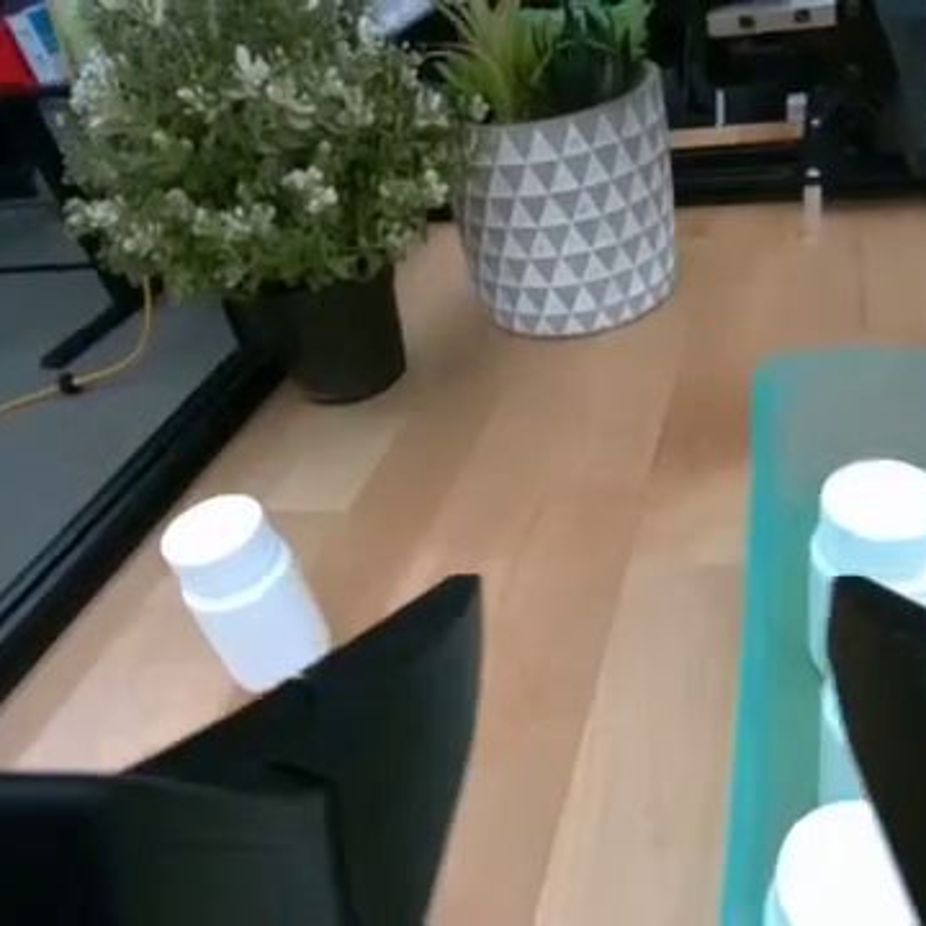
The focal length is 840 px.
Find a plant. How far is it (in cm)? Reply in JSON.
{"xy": [268, 153], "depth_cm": 35.3}
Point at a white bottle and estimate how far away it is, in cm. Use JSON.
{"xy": [886, 500], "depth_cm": 24.8}
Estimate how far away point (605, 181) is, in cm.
44.4
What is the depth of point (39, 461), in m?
2.28
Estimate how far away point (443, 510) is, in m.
0.39
